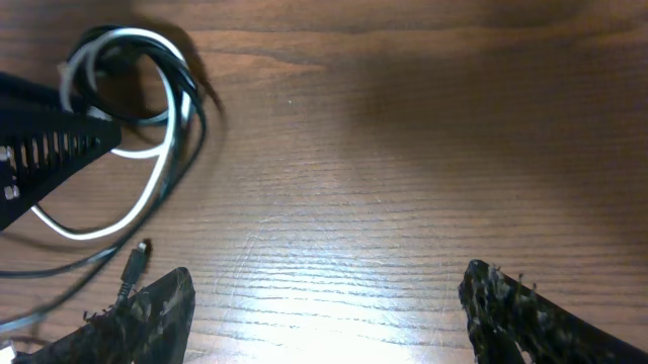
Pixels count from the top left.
Estimate the depth separation of the surface at column 104, row 258 relative to the surface at column 388, row 21.
=> 1.3in
From where this photo was taken, how far away is the surface at column 91, row 283?
=> 9.0in
What's the distance to the surface at column 226, row 349 from the camera position?
=> 8.3in
